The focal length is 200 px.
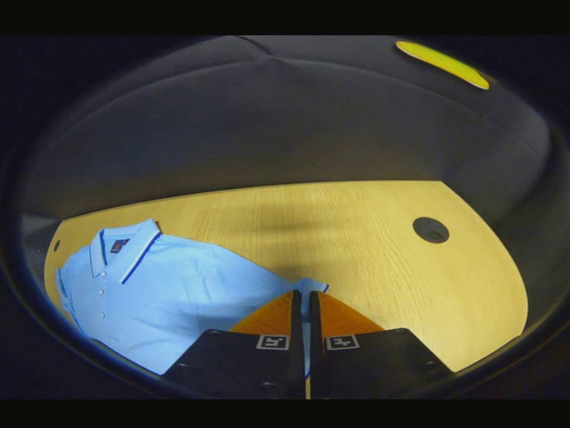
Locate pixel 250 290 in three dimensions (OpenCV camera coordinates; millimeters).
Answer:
(-31, 73, 154)

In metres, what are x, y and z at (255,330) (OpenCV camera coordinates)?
(-0.016, 0.067, 0.084)

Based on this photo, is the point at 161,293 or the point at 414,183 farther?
the point at 414,183

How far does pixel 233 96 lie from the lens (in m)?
0.165

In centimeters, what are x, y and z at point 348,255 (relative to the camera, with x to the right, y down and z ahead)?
(6.2, 4.4, 17.8)

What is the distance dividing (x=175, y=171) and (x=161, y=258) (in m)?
0.136

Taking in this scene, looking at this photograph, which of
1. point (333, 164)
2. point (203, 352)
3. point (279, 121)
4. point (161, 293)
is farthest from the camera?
point (333, 164)

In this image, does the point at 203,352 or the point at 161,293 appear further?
the point at 161,293

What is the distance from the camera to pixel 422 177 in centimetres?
29.2

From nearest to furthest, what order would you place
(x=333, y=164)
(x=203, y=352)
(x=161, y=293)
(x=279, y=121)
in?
(x=203, y=352) → (x=161, y=293) → (x=279, y=121) → (x=333, y=164)

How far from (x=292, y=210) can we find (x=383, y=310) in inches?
6.32

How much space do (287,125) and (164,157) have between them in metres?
0.165

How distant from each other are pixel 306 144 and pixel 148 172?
227mm

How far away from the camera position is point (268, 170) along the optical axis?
26.5 cm

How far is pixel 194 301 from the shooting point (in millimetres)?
146

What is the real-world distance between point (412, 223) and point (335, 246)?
0.378 feet

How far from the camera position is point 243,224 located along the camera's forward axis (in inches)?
8.65

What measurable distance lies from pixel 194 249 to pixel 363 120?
0.259 meters

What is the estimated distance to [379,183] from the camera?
28.5 centimetres

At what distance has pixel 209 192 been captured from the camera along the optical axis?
0.918ft

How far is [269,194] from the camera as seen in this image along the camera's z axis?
0.266m

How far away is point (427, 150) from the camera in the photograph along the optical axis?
0.241 m
